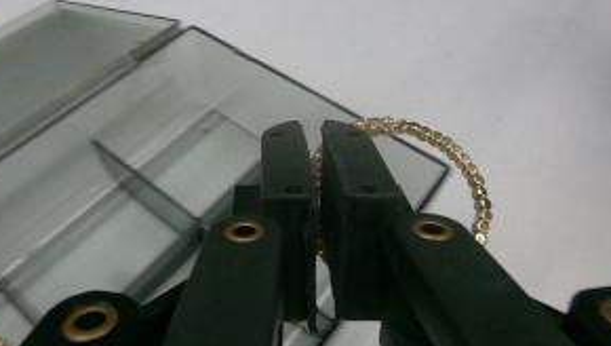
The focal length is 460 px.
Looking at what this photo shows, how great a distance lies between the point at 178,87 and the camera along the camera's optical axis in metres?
0.207

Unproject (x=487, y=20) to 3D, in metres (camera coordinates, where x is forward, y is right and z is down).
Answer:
(0.283, 0.110, -0.092)

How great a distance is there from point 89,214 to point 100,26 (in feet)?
0.426

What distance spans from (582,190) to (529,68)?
0.082 meters

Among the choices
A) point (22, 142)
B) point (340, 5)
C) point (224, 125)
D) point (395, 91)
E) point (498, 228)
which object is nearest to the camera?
point (22, 142)

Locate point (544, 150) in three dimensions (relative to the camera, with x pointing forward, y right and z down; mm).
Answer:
(222, 113, -10)

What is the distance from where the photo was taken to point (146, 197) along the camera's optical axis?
0.181m

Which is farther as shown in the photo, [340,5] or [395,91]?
[340,5]

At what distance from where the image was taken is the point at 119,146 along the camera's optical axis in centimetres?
19.3

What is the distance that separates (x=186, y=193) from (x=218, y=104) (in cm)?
4.9

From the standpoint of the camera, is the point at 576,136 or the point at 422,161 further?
the point at 576,136

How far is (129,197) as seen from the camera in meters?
0.193

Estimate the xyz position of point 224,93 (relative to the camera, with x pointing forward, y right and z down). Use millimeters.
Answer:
(211, -38, -36)

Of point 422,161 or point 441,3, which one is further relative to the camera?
point 441,3

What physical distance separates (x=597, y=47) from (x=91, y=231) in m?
0.286

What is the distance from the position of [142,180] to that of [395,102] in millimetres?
132

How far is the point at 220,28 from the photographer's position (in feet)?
0.878

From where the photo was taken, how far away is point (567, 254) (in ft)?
0.621

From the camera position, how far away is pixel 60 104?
166 mm

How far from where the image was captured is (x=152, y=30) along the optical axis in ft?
0.853

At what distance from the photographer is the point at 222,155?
0.688 feet

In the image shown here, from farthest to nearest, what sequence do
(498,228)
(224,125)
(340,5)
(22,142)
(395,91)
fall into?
(340,5), (395,91), (224,125), (498,228), (22,142)

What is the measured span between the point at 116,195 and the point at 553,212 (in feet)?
0.616
